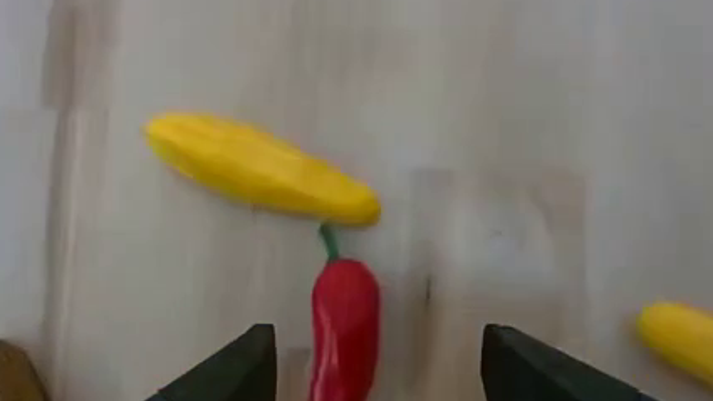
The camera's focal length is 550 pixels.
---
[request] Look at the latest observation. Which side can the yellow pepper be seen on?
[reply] left
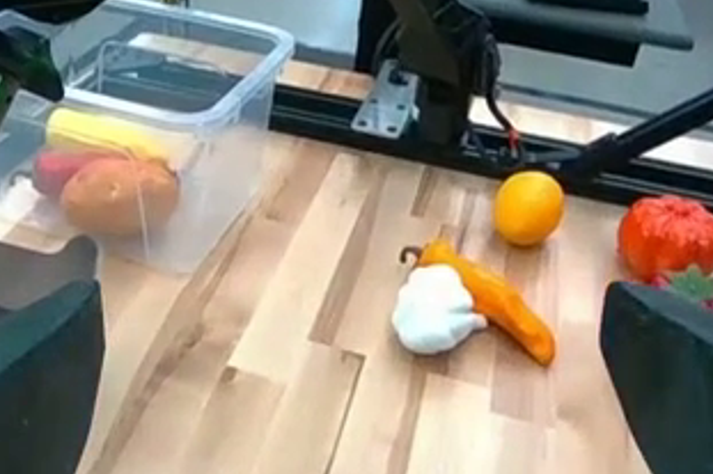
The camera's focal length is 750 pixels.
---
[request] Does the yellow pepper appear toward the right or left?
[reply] right
